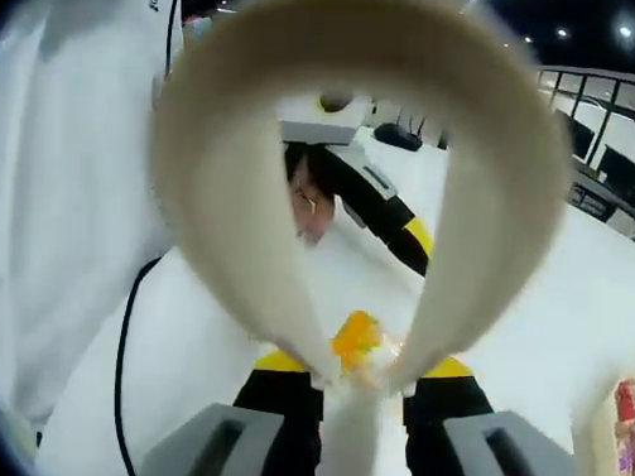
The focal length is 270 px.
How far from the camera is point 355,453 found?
0.10m

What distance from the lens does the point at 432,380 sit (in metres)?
0.07

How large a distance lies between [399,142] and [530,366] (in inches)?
17.28

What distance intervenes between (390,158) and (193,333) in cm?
38.3

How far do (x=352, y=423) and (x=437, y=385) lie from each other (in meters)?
0.07

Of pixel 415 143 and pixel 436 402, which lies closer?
pixel 436 402

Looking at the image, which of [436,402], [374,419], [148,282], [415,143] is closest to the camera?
[436,402]

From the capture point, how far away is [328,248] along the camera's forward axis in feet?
0.74

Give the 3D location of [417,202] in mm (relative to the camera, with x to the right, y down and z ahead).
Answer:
(122, -43, 309)

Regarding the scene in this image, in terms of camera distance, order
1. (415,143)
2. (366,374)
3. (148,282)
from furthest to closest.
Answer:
(415,143), (148,282), (366,374)

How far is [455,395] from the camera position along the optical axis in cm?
6.5

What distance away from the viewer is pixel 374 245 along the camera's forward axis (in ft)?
0.77

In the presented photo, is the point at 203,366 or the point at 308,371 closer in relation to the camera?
the point at 308,371

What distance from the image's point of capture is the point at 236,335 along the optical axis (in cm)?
15.3

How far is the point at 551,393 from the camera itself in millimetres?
117

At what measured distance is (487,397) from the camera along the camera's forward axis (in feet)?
0.41

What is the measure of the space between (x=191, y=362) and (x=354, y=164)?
175mm

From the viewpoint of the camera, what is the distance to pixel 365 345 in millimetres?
147

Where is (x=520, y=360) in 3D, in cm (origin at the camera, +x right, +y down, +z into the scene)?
(15.1, 9.9, 14.5)

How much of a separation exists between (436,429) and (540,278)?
281mm

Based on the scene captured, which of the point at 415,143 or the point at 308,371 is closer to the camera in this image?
the point at 308,371

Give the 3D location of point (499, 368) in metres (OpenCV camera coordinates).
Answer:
(0.126, 0.098, 0.142)

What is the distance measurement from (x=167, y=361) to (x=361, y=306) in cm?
13.6
